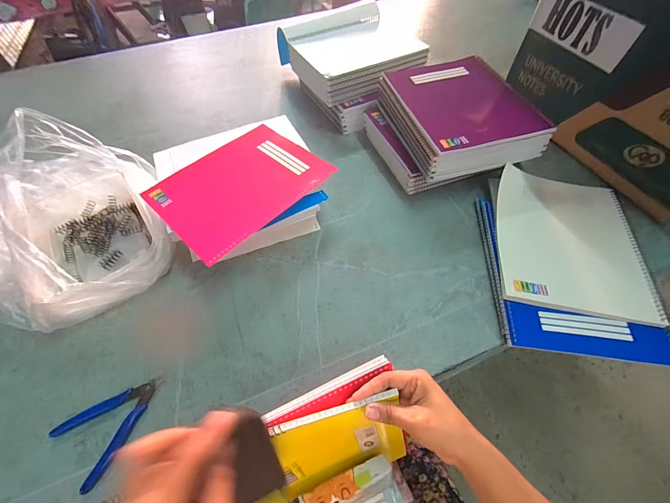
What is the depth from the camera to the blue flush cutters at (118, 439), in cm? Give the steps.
Opposite edges: (50, 437), (162, 378)
True size parallel to the image plane ≈ 15.5 cm
Size in pixels = √((162 − 50)² + (437 − 378)²) = 127 px
Focal length ≈ 290 px
Depth = focal length × true size ÷ size in pixels = 290 × 15.5 ÷ 127 = 35.4 cm
